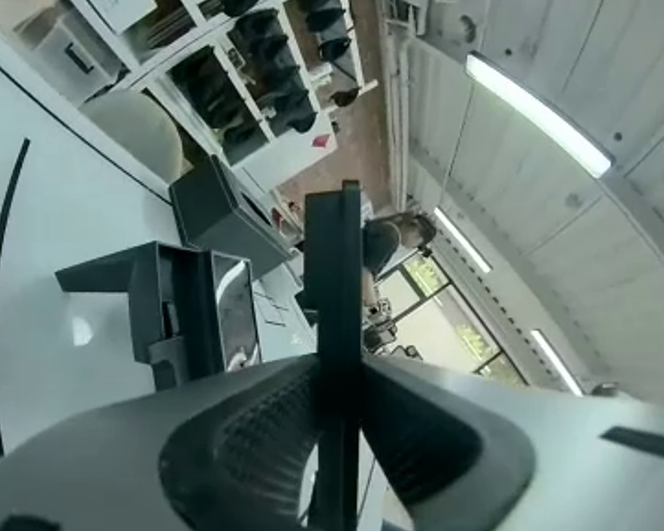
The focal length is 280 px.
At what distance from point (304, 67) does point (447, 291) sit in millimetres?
4486

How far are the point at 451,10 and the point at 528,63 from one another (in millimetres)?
877

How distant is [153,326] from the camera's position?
0.139 m

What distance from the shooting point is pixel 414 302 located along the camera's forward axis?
5.060 m

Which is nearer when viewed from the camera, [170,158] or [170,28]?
[170,158]

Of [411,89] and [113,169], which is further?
[411,89]

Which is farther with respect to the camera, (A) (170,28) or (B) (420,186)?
(B) (420,186)

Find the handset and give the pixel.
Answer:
[335,294]

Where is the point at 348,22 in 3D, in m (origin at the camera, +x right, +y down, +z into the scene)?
(0.110, -1.651, 1.461)

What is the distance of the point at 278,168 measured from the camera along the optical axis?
8.117 feet

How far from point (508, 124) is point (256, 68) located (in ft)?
7.536

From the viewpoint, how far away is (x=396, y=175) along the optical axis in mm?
4662

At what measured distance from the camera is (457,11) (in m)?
1.675

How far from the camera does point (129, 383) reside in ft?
0.593

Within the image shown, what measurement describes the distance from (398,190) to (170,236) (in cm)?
505.0

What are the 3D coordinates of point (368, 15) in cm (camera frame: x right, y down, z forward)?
(36.6, -246.8, 207.3)

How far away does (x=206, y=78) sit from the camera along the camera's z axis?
134.5cm

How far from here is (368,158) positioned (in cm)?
426.1
